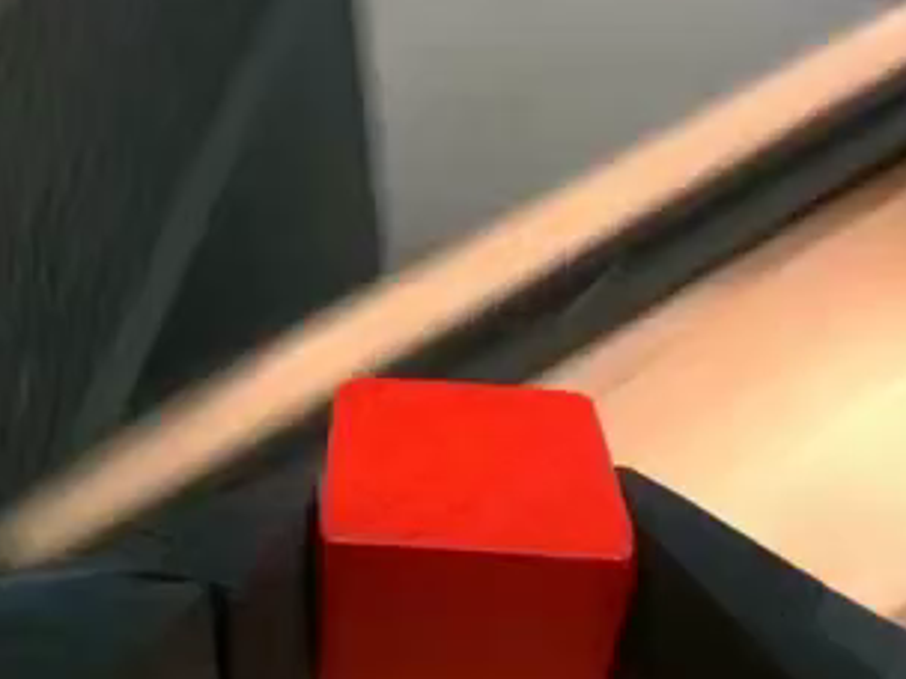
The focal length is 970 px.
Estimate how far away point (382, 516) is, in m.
0.091
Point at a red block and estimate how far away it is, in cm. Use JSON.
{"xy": [475, 522], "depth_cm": 9.1}
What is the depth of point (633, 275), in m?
0.256
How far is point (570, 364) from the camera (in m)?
0.260
